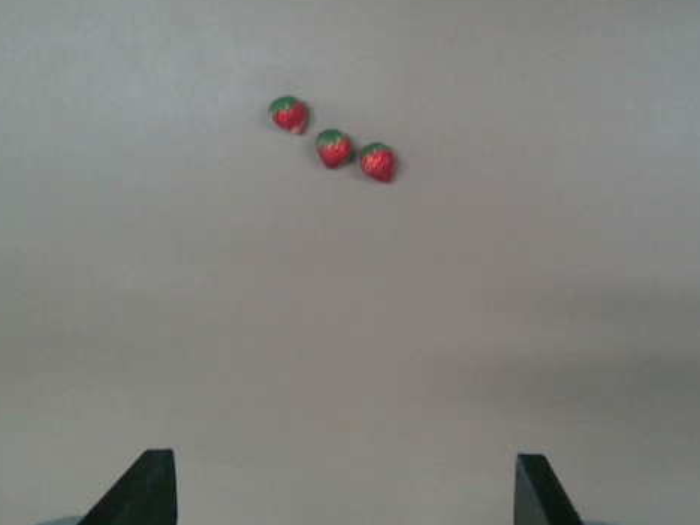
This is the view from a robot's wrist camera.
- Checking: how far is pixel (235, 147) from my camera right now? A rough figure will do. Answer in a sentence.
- From the lens, pixel (235, 147) is about 23 in away.
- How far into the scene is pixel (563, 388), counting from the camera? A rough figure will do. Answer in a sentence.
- Pixel (563, 388) appears at a camera distance of 23 in.
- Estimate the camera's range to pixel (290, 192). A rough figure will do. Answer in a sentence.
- Measured from the camera, pixel (290, 192) is 23 in away.
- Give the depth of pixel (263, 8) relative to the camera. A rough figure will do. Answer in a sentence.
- Looking through the camera, pixel (263, 8) is about 22 in away.
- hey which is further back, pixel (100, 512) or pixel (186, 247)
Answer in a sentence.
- Comparing how far pixel (100, 512) and pixel (186, 247) are from the camera, the farther is pixel (186, 247).
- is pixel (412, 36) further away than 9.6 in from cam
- yes
